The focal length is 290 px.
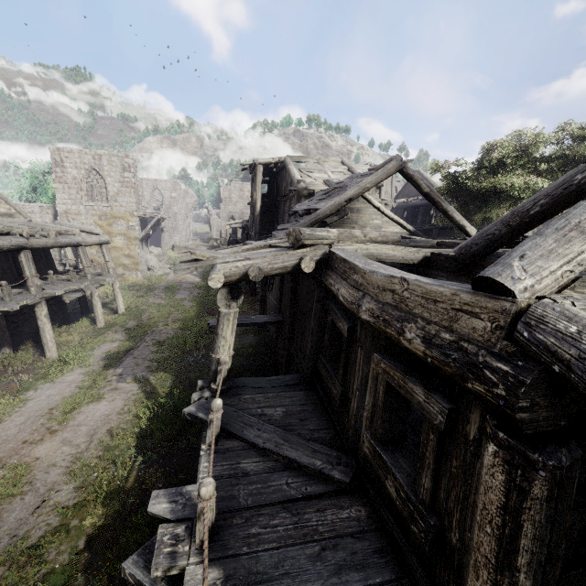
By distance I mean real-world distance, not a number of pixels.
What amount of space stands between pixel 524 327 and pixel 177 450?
811 centimetres

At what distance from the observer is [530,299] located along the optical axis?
2.08 m

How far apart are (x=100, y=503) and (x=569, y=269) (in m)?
8.22

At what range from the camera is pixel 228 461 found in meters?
4.54

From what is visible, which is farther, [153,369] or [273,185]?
[273,185]

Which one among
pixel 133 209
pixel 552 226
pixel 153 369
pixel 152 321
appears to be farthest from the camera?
pixel 133 209

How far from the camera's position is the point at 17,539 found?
5.11 m

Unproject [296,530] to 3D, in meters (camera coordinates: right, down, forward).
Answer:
(0.04, 2.88, 3.55)

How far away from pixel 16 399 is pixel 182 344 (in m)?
6.02

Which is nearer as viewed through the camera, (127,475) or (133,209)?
(127,475)

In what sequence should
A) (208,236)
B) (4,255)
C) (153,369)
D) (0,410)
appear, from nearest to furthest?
1. (0,410)
2. (153,369)
3. (4,255)
4. (208,236)

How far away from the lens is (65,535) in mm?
5262

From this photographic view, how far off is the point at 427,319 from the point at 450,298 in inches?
14.0

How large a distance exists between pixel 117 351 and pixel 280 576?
41.1 ft

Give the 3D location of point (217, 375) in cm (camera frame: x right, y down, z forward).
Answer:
(-161, 177, 625)

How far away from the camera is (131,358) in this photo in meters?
12.5

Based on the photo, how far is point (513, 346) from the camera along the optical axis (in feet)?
6.75

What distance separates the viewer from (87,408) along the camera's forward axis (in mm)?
8844

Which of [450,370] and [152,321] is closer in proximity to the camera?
[450,370]

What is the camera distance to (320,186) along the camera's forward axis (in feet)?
61.5

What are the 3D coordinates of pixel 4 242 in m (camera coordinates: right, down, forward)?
(-10.58, -1.86, 10.73)

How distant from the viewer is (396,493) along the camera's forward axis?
322 centimetres

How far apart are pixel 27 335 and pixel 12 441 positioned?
917 centimetres
